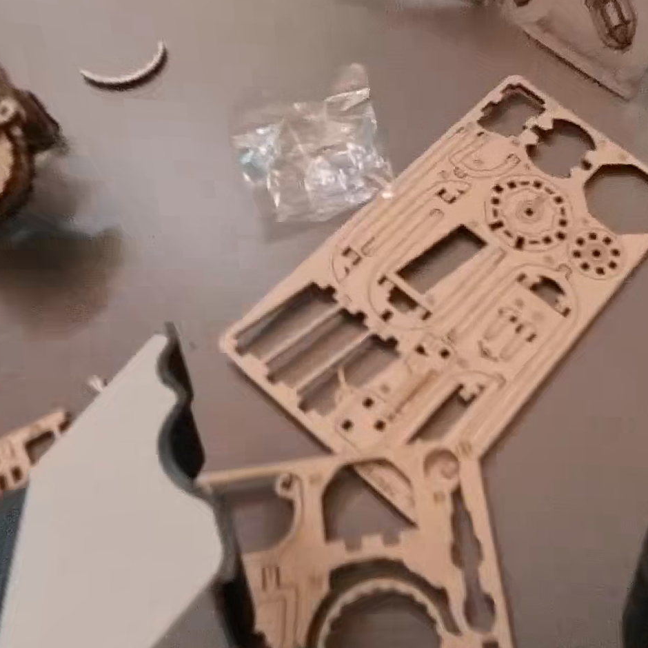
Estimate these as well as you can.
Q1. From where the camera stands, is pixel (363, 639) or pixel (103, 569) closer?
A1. Pixel (103, 569).

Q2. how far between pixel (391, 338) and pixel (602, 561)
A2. 10 cm.

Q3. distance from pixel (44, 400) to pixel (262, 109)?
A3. 14 cm.

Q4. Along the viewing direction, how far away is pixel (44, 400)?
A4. 20 cm.

